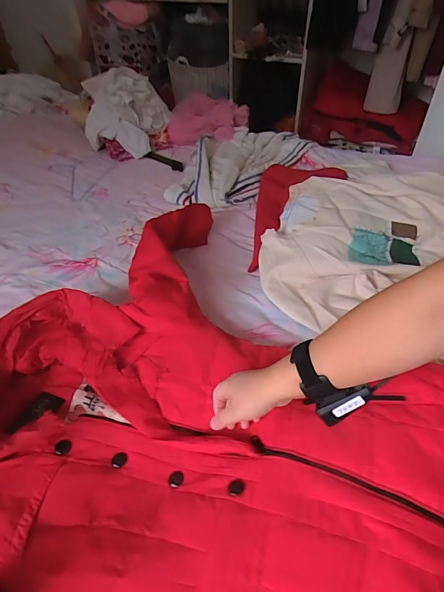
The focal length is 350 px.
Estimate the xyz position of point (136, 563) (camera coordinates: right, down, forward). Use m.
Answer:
(-0.093, 0.291, 0.385)

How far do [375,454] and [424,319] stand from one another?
0.793 ft

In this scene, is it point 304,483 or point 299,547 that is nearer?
point 299,547

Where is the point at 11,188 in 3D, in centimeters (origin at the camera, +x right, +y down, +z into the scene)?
(-65.0, -33.3, 109.5)

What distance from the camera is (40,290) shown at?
767 mm

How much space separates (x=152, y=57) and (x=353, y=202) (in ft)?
5.163

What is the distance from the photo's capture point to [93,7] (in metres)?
1.596

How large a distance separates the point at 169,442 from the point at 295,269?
44.1 cm

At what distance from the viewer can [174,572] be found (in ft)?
1.240

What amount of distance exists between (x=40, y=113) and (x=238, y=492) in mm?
1579

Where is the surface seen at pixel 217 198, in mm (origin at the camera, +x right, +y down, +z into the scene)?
(-12, -280, 1017)

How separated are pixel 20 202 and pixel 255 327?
819 millimetres

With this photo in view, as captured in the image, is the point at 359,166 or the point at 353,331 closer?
the point at 353,331

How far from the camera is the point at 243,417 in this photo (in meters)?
0.443

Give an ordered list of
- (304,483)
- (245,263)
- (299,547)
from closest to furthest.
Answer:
(299,547)
(304,483)
(245,263)

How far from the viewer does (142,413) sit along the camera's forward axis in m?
0.528

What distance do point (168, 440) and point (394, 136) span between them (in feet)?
7.310

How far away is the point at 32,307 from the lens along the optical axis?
2.087 ft

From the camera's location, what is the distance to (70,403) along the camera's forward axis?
1.865 feet

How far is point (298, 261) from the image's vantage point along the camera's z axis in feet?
2.520

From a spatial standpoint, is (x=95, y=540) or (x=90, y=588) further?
(x=95, y=540)

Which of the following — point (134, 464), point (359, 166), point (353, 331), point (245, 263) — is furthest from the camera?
point (359, 166)

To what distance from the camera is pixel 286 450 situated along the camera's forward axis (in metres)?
0.480
